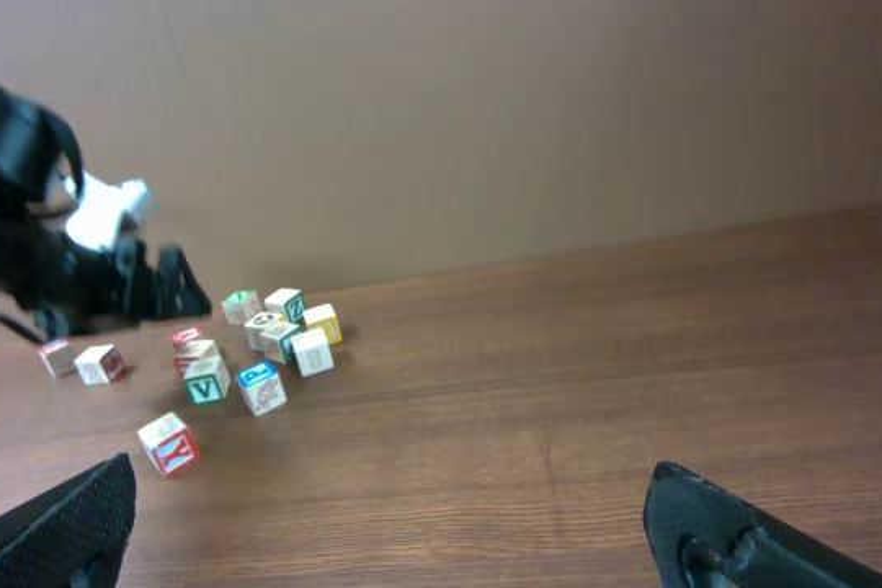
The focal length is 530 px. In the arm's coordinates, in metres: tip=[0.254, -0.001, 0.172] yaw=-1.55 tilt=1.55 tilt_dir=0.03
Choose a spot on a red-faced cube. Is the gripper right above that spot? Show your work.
Red-faced cube: pixel (164, 435)
Spot straight below the gripper: below the image
Gap right in the image ≈ -0.196 m
Gap up in the image ≈ 0.228 m
Image right, in the arm's axes = (cos(yaw), sin(yaw)) = (cos(-1.55), sin(-1.55)) = (0.021, -1.000)
Image up, in the arm's axes = (-sin(yaw), cos(yaw)) = (1.000, 0.021)
Move = gap right × image right + gap up × image up = -0.196 × (0.021, -1.000) + 0.228 × (1.000, 0.021) = (0.224, 0.201) m
New position = tip + move = (0.254, -0.001) + (0.224, 0.201) = (0.478, 0.200) m
Length of the move = √(0.224² + 0.201²) = 0.301 m
Lined up (within 0.02 m)? 0.301 ≥ 0.02, so no
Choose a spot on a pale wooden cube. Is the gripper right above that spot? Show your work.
Pale wooden cube: pixel (258, 378)
Spot straight below the gripper: below the image
Gap right in the image ≈ -0.140 m
Gap up in the image ≈ 0.290 m
Image right, in the arm's axes = (cos(yaw), sin(yaw)) = (cos(-1.55), sin(-1.55)) = (0.021, -1.000)
Image up, in the arm's axes = (-sin(yaw), cos(yaw)) = (1.000, 0.021)
Move = gap right × image right + gap up × image up = -0.140 × (0.021, -1.000) + 0.290 × (1.000, 0.021) = (0.287, 0.146) m
New position = tip + move = (0.254, -0.001) + (0.287, 0.146) = (0.541, 0.145) m
Length of the move = √(0.287² + 0.146²) = 0.322 m
Lined up (within 0.02 m)? 0.322 ≥ 0.02, so no
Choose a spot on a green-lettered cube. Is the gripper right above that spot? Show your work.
Green-lettered cube: pixel (208, 381)
Spot straight below the gripper: below the image
Gap right in the image ≈ -0.193 m
Gap up in the image ≈ 0.309 m
Image right, in the arm's axes = (cos(yaw), sin(yaw)) = (cos(-1.55), sin(-1.55)) = (0.021, -1.000)
Image up, in the arm's axes = (-sin(yaw), cos(yaw)) = (1.000, 0.021)
Move = gap right × image right + gap up × image up = -0.193 × (0.021, -1.000) + 0.309 × (1.000, 0.021) = (0.305, 0.199) m
New position = tip + move = (0.254, -0.001) + (0.305, 0.199) = (0.559, 0.198) m
Length of the move = √(0.305² + 0.199²) = 0.364 m
Lined up (within 0.02 m)? 0.364 ≥ 0.02, so no
